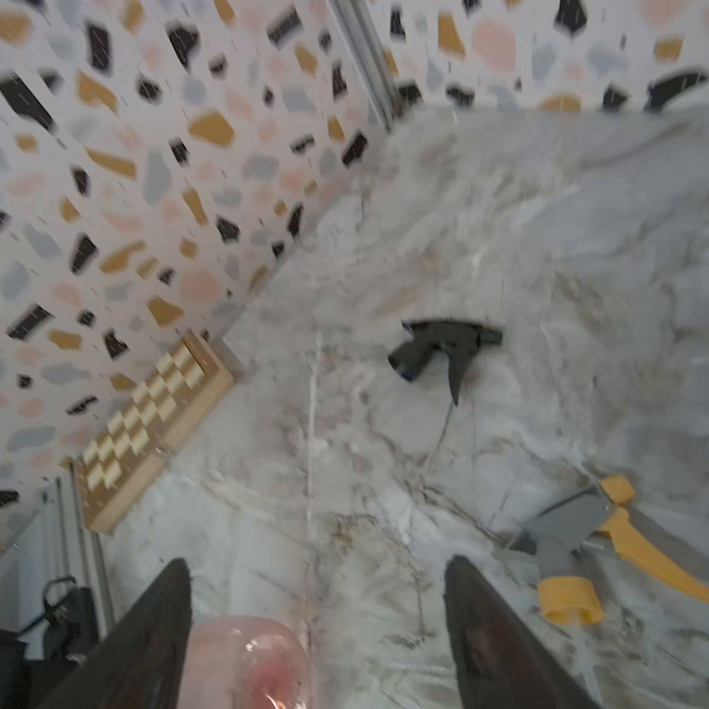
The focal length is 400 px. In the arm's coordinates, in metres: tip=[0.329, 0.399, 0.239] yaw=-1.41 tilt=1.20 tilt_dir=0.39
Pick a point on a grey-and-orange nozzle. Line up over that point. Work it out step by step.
Grey-and-orange nozzle: at (570, 522)
Where the gripper would land: (503, 650)
Gap right in the image ≈ 0.058 m
Gap up in the image ≈ 0.058 m
Image right, in the arm's axes = (cos(yaw), sin(yaw)) = (cos(-1.41), sin(-1.41)) = (0.160, -0.987)
Image up, in the arm's axes = (-sin(yaw), cos(yaw)) = (0.987, 0.160)
Move = gap right × image right + gap up × image up = 0.058 × (0.160, -0.987) + 0.058 × (0.987, 0.160) = (0.067, -0.048) m
Goal = tip + move = (0.329, 0.399) + (0.067, -0.048) = (0.396, 0.351) m
Length of the move = √(0.067² + (-0.048)²) = 0.082 m
Already lined up (within 0.02 m)? 0.082 ≥ 0.02, so no
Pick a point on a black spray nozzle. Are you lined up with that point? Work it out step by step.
Black spray nozzle: at (445, 344)
Where the gripper would land: (503, 650)
Gap right in the image ≈ 0.011 m, ignoring height (the point only appears left of the landing spot because of the viewpoint)
Gap up in the image ≈ 0.206 m
Image right, in the arm's axes = (cos(yaw), sin(yaw)) = (cos(-1.41), sin(-1.41)) = (0.160, -0.987)
Image up, in the arm's axes = (-sin(yaw), cos(yaw)) = (0.987, 0.160)
Move = gap right × image right + gap up × image up = 0.011 × (0.160, -0.987) + 0.206 × (0.987, 0.160) = (0.205, 0.022) m
Goal = tip + move = (0.329, 0.399) + (0.205, 0.022) = (0.534, 0.421) m
Length of the move = √(0.205² + 0.022²) = 0.206 m
Lined up (within 0.02 m)? 0.206 ≥ 0.02, so no
